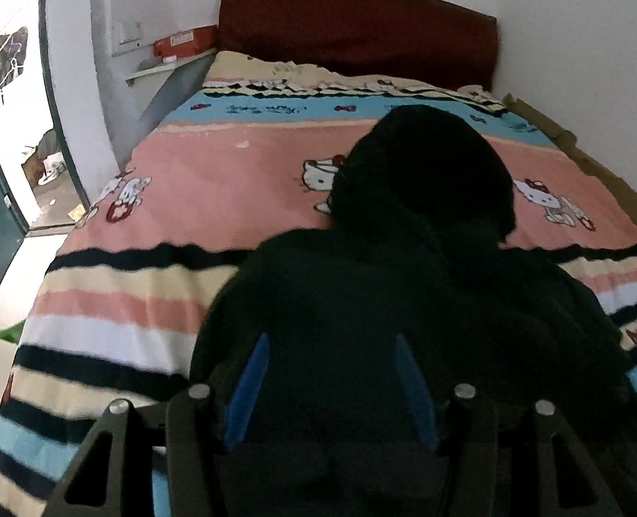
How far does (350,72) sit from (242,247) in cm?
124.6

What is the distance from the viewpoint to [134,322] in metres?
0.271

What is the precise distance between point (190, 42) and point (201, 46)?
7.0 cm

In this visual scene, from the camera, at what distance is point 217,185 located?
1.555 ft

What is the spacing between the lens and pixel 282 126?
71.5 cm

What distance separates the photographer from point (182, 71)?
990mm

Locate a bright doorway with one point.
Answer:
(19, 99)

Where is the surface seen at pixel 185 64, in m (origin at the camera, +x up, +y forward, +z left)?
(0.825, 0.920, 0.579)

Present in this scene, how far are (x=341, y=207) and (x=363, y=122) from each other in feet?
1.715

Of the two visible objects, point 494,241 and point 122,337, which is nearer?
point 122,337

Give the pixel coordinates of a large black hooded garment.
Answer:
(405,300)

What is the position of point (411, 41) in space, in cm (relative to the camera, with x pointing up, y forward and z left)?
(108.1, 107.1, -44.3)

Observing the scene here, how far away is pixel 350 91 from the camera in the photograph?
38.88 inches

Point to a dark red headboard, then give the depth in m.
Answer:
(356, 24), 1.021 m

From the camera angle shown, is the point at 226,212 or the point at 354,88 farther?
the point at 354,88

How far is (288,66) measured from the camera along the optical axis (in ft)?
3.613

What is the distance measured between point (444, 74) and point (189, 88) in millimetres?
1290

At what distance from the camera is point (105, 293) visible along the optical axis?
11.54 inches

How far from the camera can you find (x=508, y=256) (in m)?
0.335

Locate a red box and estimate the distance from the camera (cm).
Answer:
[181,43], 90.3 cm

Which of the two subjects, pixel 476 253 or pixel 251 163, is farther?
pixel 251 163
